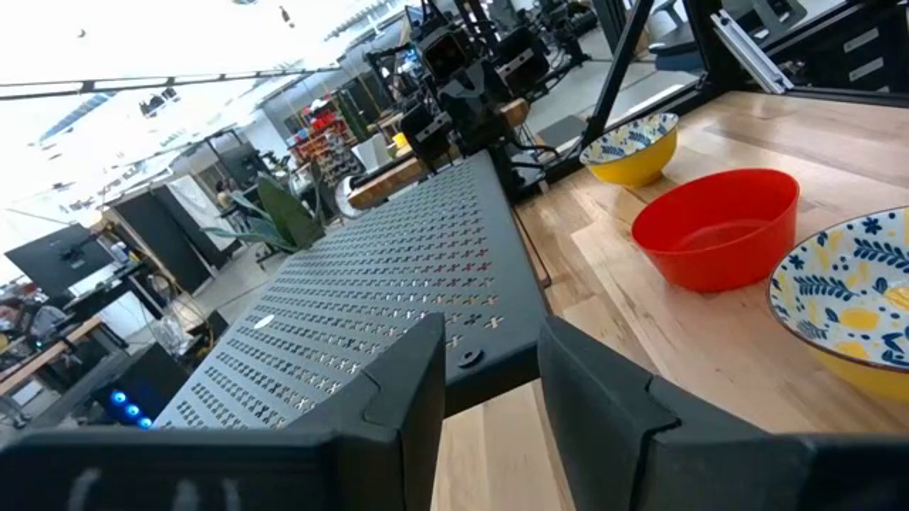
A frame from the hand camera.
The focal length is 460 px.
Determine whether the red mini bowl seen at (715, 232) is within 18 cm of the end-effector fingertips. True or false?
Answer: False
